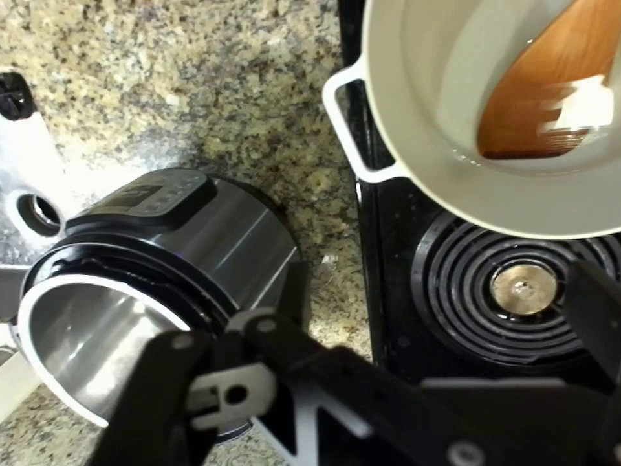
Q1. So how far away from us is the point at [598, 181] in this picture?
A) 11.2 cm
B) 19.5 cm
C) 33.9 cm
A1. C

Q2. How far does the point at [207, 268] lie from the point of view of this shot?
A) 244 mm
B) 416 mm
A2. B

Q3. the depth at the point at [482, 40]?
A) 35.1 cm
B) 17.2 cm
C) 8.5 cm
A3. A

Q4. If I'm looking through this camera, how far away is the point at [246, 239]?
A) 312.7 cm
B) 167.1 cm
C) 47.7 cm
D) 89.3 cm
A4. C

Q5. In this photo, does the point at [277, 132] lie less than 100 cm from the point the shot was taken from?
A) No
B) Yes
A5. B

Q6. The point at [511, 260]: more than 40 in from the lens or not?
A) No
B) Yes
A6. A

